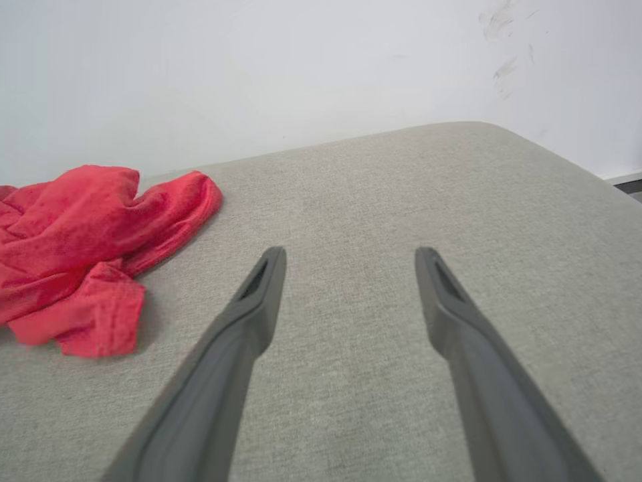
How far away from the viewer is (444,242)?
247mm

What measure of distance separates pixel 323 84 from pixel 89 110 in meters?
0.394

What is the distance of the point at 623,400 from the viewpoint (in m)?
0.151

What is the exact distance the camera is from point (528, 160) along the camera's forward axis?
13.41 inches

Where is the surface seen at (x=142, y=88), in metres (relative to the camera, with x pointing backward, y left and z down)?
(-0.553, 0.292, -0.251)

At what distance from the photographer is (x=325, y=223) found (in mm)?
284

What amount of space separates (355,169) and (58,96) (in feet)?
1.724

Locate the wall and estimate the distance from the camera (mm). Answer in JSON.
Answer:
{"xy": [253, 66], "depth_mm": 548}

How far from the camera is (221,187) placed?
376 millimetres

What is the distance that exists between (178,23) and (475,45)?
1.620ft

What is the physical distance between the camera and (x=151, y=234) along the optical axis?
271 millimetres

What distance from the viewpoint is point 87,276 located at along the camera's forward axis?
229mm

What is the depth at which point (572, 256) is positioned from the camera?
0.221 meters

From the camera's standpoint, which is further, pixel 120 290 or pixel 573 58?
pixel 573 58

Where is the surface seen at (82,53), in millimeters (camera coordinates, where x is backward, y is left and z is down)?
(-519, 369, -291)

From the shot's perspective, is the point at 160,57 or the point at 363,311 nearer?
the point at 363,311

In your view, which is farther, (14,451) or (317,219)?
(317,219)

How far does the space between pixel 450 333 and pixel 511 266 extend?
17.3 cm
